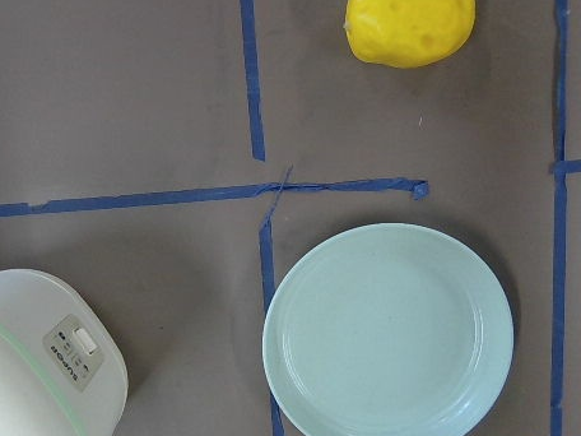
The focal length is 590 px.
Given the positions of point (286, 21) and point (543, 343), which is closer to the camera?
point (286, 21)

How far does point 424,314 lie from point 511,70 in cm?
20.4

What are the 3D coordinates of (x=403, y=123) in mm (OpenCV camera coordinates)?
(89, -75, 473)

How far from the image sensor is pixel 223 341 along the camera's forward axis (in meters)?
0.494

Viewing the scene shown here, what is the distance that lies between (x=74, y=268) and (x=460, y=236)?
1.047 ft

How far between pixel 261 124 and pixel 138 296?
175mm

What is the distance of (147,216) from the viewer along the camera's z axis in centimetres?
47.6

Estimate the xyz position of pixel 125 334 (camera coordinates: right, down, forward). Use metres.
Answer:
(-0.140, 0.099, 0.490)

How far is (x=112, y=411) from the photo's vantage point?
41.6 centimetres

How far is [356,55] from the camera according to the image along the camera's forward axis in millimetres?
449

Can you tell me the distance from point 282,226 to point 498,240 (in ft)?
0.583

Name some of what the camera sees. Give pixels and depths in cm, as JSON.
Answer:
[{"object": "small white switch", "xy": [86, 342], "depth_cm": 41.1}]

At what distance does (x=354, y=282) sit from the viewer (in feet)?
1.577

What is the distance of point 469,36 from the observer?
466 mm

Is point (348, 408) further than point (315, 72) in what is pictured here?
Yes

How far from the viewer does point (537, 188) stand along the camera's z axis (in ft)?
1.591

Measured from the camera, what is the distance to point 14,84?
45.7 cm

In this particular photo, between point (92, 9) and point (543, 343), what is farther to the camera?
point (543, 343)
